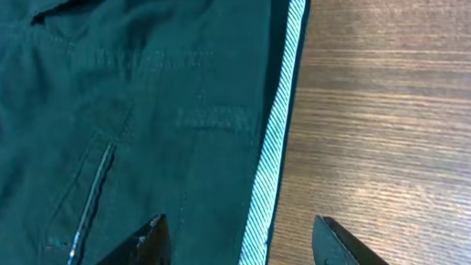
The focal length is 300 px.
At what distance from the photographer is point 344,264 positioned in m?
0.070

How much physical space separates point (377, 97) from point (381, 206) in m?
0.059

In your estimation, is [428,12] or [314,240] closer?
[314,240]

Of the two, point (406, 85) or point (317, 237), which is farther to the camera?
point (406, 85)

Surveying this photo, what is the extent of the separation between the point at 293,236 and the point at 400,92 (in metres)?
0.099

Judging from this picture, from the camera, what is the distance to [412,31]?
159 millimetres

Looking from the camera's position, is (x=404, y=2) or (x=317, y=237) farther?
(x=404, y=2)

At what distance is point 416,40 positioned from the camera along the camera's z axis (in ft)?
0.515

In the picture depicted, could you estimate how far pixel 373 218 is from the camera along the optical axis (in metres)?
0.153

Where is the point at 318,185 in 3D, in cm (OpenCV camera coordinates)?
(4.6, 3.0, 16.5)

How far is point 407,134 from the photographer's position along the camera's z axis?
0.153 meters

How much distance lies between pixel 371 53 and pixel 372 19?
0.068 feet

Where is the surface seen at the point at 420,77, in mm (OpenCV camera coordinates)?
(101, -30, 154)

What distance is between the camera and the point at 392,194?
15.2 cm

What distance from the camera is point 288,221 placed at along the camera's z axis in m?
0.168

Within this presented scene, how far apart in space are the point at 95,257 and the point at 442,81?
0.687ft

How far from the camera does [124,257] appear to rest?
6.6cm
